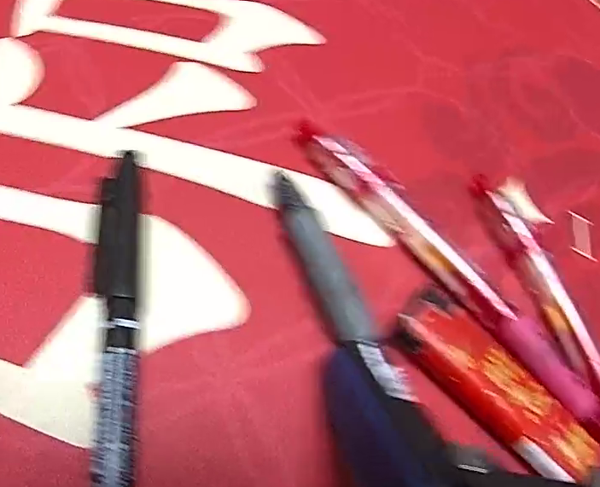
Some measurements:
Prompt: What's nearer the camera in this picture, the red round mat at pixel (457, 40) or the red lighter at pixel (491, 385)?
Response: The red lighter

Prompt: What's the camera depth reading for the grey pen at pixel (317, 262)? Measure in mm.
Response: 137 millimeters

Prompt: Between the surface at (37, 166) and the black marker at pixel (114, 398), which is further from where the shot was taken?
Response: The surface at (37, 166)

Prompt: Say which is nearer to the lens: the surface at (374, 369) or the surface at (413, 343).
Response: The surface at (374, 369)

Prompt: Between the surface at (43, 88) and the surface at (515, 16), which is at greater depth?
Response: The surface at (515, 16)

Prompt: Is the surface at (21, 293) at a shallower depth than the surface at (473, 10)?
Response: Yep

Prompt: Please estimate how far the grey pen at pixel (317, 262) lies from the black marker at pixel (114, 398). Measure in mm.
Response: 61 millimeters

